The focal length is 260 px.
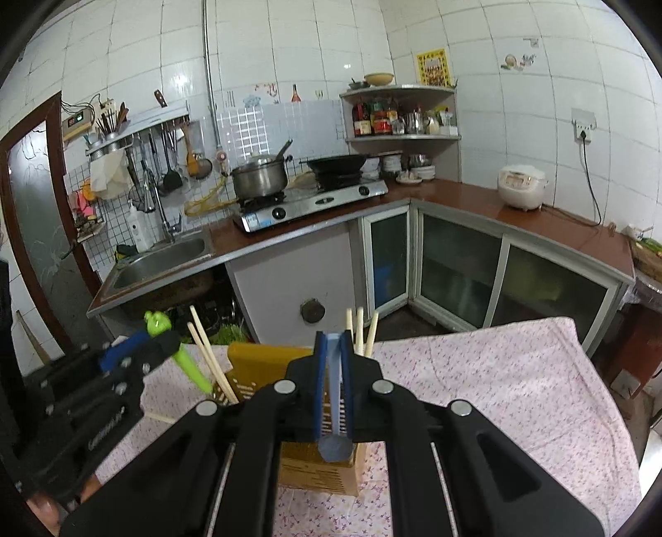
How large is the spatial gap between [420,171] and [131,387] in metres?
1.754

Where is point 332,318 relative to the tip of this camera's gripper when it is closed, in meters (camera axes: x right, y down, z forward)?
(0.005, 0.215, 1.202)

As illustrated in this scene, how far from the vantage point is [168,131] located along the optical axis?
932mm

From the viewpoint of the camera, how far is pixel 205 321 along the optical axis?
4.107 feet

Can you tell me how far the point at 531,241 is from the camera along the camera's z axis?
2.323 feet

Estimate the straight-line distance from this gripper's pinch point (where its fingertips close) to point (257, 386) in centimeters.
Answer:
15.4

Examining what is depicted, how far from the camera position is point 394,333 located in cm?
139.1

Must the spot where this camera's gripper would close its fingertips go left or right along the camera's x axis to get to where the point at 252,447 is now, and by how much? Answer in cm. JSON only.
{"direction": "left", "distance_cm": 2.0}

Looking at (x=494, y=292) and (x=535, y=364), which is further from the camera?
(x=494, y=292)

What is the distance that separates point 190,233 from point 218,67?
0.953 m

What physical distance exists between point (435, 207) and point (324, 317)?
2.526ft

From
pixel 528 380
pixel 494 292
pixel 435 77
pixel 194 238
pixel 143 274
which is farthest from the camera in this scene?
pixel 435 77

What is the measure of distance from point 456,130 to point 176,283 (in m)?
1.729

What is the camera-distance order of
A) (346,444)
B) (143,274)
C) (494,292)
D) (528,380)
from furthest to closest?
1. (494,292)
2. (143,274)
3. (528,380)
4. (346,444)

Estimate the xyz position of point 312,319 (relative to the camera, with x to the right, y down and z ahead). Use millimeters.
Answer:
(-95, 240, 1243)

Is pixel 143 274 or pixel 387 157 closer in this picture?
pixel 143 274

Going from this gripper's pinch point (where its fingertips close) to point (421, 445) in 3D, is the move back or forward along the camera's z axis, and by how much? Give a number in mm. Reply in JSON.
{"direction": "back", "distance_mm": 83}

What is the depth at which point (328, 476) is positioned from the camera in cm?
16.3

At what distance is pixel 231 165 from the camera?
122.5 centimetres

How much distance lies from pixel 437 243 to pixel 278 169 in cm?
83.9

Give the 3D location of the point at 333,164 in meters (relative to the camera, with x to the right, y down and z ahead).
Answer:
(0.007, -0.514, 1.154)

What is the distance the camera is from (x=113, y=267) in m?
0.948

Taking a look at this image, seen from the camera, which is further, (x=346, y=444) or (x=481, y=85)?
(x=481, y=85)

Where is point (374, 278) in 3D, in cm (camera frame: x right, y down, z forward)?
(21.7, 3.6, 129.4)

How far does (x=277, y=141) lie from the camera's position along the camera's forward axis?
1315 mm

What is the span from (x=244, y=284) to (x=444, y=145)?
149.6 cm

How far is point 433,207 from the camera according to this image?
3.613ft
